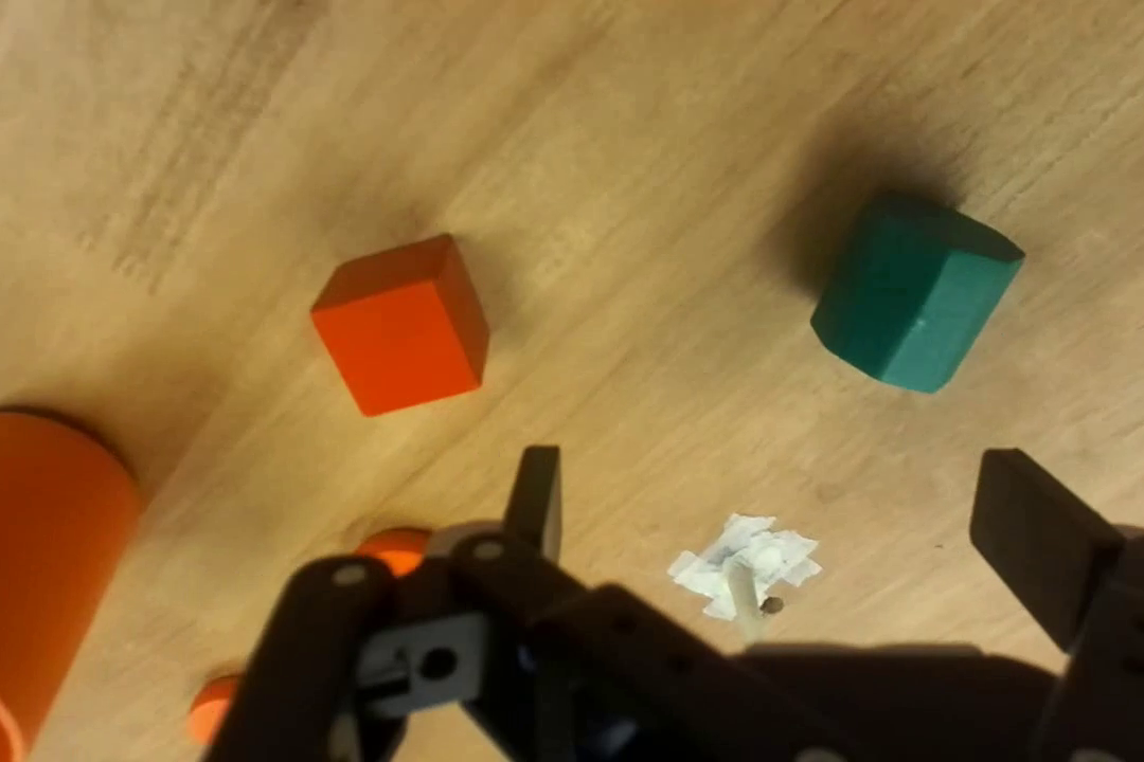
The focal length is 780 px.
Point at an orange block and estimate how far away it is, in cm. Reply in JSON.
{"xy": [399, 321], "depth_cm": 18.6}
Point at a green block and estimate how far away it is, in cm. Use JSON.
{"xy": [927, 268], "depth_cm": 18.0}
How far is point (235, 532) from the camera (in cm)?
25.5
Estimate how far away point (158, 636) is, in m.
0.28
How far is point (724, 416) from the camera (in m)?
0.24
